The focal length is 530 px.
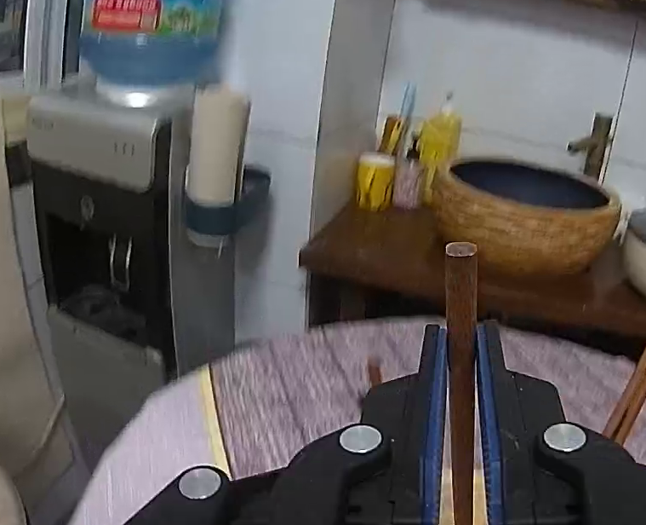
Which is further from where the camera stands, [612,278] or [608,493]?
[612,278]

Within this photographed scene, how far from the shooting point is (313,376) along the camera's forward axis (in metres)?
0.631

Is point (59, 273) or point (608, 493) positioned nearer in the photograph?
point (608, 493)

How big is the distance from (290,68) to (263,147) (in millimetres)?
160

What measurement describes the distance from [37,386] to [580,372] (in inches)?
41.19

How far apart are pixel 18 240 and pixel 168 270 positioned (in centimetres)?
34.4

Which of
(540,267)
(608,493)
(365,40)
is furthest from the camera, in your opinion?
(365,40)

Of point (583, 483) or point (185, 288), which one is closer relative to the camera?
point (583, 483)

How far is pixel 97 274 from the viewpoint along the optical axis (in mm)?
921

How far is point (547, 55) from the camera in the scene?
3.514ft

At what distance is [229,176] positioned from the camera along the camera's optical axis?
80.2cm

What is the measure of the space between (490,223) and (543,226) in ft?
0.301

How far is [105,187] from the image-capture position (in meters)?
0.792

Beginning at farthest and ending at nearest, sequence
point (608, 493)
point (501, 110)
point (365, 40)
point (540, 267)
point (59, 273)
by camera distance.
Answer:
point (501, 110) > point (365, 40) > point (59, 273) > point (540, 267) > point (608, 493)

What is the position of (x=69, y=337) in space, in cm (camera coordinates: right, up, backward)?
(-52.2, -15.8, -96.5)

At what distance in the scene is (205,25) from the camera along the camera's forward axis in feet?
2.596

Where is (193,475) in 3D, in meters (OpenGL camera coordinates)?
(-0.023, -0.035, -0.080)

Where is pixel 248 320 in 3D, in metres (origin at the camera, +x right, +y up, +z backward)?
(-0.170, -0.128, -1.159)

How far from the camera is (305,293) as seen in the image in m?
1.079

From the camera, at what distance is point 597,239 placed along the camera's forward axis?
0.848 metres

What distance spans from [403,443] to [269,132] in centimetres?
92.9

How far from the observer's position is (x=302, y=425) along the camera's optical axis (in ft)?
1.804

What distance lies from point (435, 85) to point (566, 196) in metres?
0.420
